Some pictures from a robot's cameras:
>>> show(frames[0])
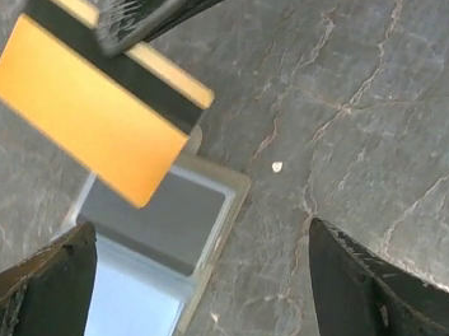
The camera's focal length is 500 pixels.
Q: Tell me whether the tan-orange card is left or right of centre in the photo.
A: Left
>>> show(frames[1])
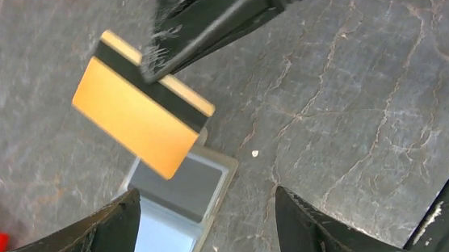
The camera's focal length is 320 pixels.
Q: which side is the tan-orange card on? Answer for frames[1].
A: Left
